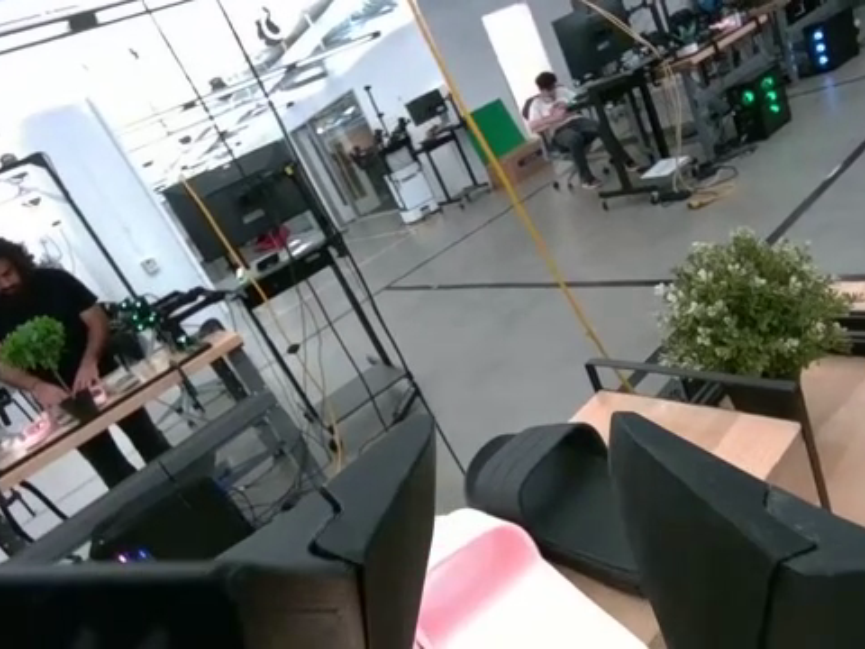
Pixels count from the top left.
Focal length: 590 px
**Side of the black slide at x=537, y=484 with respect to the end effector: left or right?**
right

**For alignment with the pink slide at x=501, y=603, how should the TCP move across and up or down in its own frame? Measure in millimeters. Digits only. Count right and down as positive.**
[13, 231]

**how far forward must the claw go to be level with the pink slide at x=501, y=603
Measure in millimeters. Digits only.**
189

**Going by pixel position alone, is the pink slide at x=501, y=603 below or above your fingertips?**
below

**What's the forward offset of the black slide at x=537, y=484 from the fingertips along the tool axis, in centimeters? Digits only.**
26.3

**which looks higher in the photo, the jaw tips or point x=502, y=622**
the jaw tips

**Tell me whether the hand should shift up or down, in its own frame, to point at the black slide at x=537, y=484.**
down

